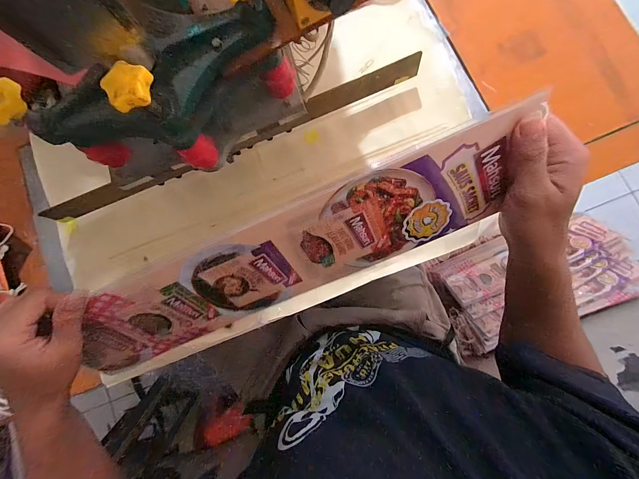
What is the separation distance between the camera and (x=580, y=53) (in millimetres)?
391

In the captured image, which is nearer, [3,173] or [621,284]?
[3,173]

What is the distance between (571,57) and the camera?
39.4cm

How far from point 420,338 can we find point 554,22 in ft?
1.742

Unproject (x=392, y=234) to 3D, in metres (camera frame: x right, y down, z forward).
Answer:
(0.078, -0.006, 0.294)

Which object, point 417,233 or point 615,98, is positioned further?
point 615,98

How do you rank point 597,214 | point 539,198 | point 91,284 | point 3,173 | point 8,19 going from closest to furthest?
1. point 8,19
2. point 539,198
3. point 91,284
4. point 3,173
5. point 597,214

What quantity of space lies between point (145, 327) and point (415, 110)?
0.470 metres

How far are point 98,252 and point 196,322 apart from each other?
27.7cm

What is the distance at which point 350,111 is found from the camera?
1.402ft

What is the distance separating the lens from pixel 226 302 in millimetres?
326

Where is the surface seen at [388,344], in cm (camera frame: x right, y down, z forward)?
(10.2, 15.5, 40.8)

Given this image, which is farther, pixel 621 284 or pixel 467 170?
pixel 621 284

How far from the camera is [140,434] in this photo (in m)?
0.528

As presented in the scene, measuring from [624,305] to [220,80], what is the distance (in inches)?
50.87

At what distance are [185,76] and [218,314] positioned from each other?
0.255 meters

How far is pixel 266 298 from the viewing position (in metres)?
0.335

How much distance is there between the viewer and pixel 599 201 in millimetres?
1189

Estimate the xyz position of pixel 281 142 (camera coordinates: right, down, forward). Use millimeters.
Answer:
(-60, -154, 437)

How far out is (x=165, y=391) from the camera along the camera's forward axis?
566 mm

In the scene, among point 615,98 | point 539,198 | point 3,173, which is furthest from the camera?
point 3,173

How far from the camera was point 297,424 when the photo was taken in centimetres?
31.8

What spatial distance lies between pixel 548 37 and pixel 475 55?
102 millimetres
